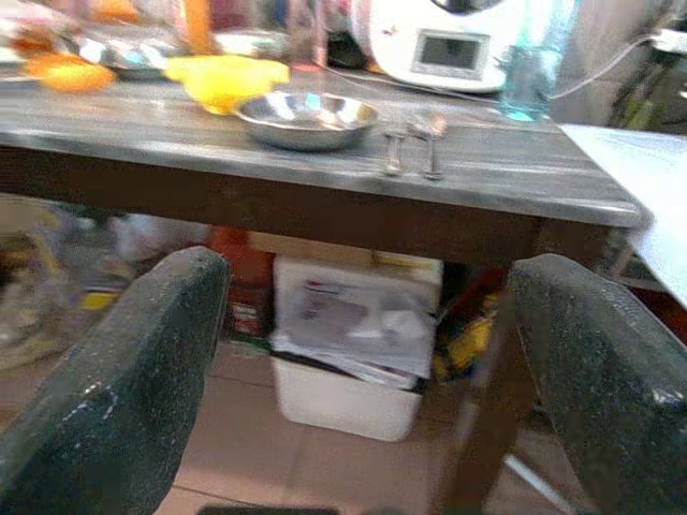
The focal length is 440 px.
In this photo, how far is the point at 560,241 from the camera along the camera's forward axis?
43.9cm

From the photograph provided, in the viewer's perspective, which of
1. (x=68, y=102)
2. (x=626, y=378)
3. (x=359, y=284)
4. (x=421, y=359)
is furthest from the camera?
(x=359, y=284)

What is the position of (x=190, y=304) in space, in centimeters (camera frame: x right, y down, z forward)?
(-2.7, 0.9, 7.8)

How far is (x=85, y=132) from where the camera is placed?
480mm

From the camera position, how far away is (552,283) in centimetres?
8.4

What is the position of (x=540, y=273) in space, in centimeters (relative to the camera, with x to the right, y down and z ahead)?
(4.1, 0.4, 9.0)

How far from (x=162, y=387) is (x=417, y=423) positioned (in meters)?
1.09

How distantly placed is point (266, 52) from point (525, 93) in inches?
18.11

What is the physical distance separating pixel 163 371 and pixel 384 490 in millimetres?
976

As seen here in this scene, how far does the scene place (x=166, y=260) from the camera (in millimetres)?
87

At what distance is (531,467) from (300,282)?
673 millimetres

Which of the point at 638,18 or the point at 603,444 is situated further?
the point at 638,18

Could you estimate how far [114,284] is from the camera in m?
1.12

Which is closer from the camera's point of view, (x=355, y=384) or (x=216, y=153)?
(x=216, y=153)

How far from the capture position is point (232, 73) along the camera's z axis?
537 mm

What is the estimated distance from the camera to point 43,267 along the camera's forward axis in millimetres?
1094

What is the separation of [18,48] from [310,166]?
600 millimetres

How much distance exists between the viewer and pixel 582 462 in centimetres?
7.4

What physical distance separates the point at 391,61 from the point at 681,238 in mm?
560

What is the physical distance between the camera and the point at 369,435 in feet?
3.35

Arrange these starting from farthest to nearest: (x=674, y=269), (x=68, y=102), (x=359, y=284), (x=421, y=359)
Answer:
(x=359, y=284) → (x=421, y=359) → (x=68, y=102) → (x=674, y=269)

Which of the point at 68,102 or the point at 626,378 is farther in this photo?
the point at 68,102

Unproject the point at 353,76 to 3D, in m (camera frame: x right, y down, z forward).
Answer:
(0.026, -0.361, 0.902)
